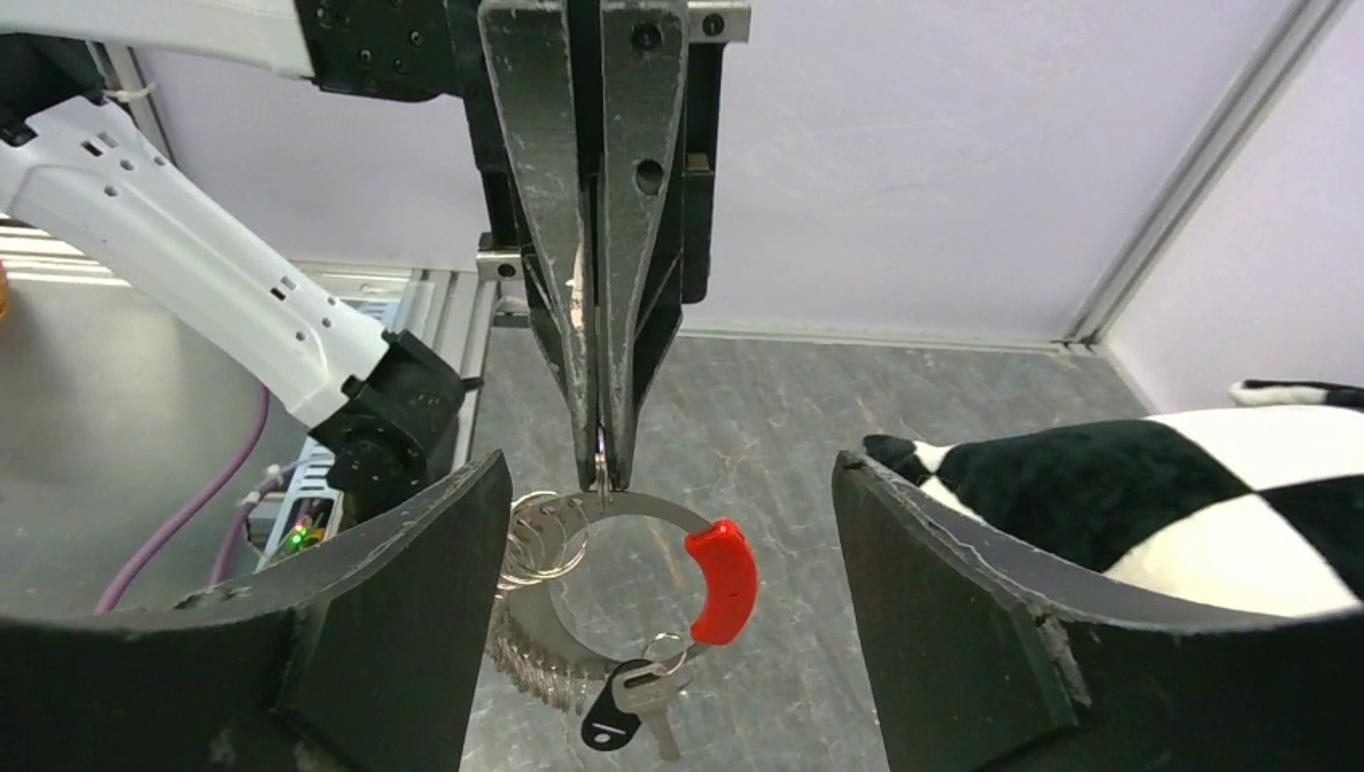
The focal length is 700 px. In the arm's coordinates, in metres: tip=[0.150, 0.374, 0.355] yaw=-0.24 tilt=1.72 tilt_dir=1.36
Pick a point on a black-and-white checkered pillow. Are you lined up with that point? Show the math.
Black-and-white checkered pillow: at (1200, 502)
Going straight down, the gripper lands: below the picture
Gap right in the picture: about 0.354 m
Gap up in the picture: about 0.168 m
Picture right, in the arm's axes = (cos(yaw), sin(yaw)) = (cos(-0.24), sin(-0.24)) = (0.971, -0.238)
Picture up, in the arm's axes = (-sin(yaw), cos(yaw)) = (0.238, 0.971)
Move = gap right * picture right + gap up * picture up = 0.354 * (0.971, -0.238) + 0.168 * (0.238, 0.971) = (0.384, 0.079) m
Target = tip + move = (0.150, 0.374) + (0.384, 0.079) = (0.534, 0.453) m
Distance to move = sqrt(0.384^2 + 0.079^2) = 0.392 m
Lined up (within 0.02 m)? 0.392 >= 0.02, so no
